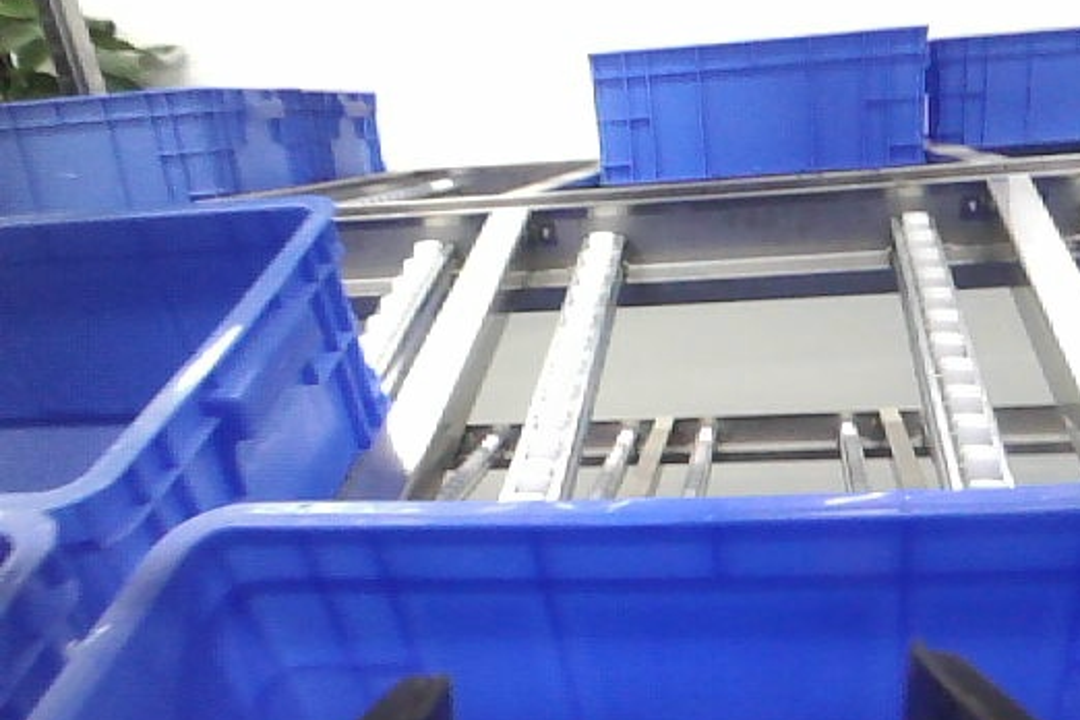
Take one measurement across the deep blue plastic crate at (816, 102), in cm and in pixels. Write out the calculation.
Actual size ≈ 42.0 cm
Opposite edges: (599, 122), (921, 95)
Size in the image = √((921 - 599)² + (122 - 95)²) = 323 px
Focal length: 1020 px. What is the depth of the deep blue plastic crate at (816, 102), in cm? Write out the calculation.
Distance = focal length · actual size / size in the image = 1020 · 42.0 / 323 = 132.6 cm
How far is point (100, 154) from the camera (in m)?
1.423
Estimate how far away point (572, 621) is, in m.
0.413
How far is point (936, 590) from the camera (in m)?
0.386
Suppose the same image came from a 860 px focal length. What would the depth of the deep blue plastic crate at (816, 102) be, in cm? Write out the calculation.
Distance = focal length · actual size / size in the image = 860 · 42.0 / 323 = 111.8 cm
